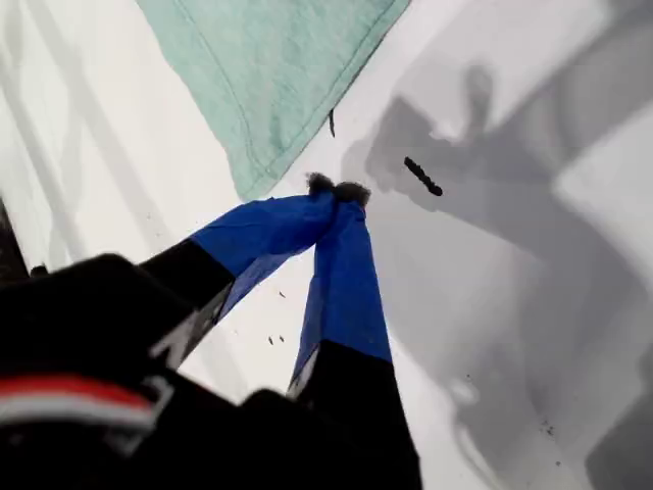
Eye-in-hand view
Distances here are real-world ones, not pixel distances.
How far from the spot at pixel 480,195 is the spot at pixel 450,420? Around 0.073 m.
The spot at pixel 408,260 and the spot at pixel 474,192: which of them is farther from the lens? The spot at pixel 408,260.
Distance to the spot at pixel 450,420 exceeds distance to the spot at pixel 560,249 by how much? Around 0.041 m.
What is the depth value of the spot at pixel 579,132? Around 0.104 m.
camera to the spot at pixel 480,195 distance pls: Around 0.124 m.
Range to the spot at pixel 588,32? Around 0.097 m.
